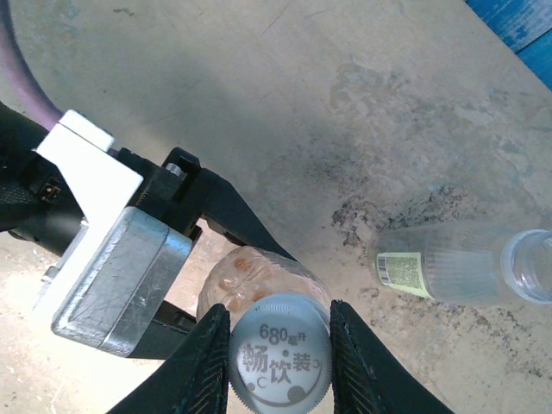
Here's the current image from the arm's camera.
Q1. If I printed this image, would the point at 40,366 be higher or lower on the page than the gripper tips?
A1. lower

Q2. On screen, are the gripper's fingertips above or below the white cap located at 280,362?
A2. above

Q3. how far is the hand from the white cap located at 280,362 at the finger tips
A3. 1.1 centimeters

